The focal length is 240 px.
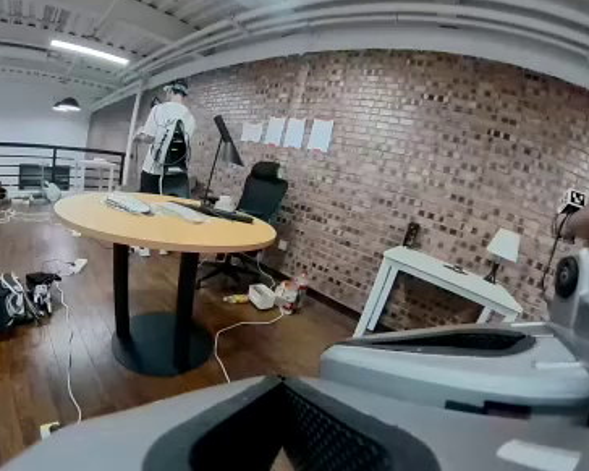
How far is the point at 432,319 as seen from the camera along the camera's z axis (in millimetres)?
1764

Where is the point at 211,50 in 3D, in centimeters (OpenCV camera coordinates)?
(-119.5, -279.6, 311.9)

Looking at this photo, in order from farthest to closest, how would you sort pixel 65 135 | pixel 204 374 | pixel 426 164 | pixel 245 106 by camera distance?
1. pixel 65 135
2. pixel 245 106
3. pixel 426 164
4. pixel 204 374

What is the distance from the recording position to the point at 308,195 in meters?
2.38

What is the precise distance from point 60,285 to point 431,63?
3399 millimetres

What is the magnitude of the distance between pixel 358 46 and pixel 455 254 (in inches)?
81.57

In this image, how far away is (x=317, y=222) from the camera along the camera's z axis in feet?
7.63

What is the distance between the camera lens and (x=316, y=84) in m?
2.30

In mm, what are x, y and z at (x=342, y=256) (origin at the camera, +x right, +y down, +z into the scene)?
(436, 188, 2198)

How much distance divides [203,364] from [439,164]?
2.14 meters

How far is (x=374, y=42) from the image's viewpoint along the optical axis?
1.95 m

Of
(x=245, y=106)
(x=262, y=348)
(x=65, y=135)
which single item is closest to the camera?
(x=262, y=348)

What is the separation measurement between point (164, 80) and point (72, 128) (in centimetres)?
212.8

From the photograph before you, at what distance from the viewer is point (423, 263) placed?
1460mm

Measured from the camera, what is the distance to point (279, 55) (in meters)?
2.52

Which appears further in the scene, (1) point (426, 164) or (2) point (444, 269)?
(1) point (426, 164)

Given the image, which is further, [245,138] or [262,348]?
[245,138]

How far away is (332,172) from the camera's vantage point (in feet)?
7.34

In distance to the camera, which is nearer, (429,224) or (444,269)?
(444,269)

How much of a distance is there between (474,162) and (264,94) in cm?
226.1

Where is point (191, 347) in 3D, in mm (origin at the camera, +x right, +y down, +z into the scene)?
(-600, 649, 1261)

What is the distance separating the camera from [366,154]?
81.14 inches

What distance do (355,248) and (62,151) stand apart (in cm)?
514.1
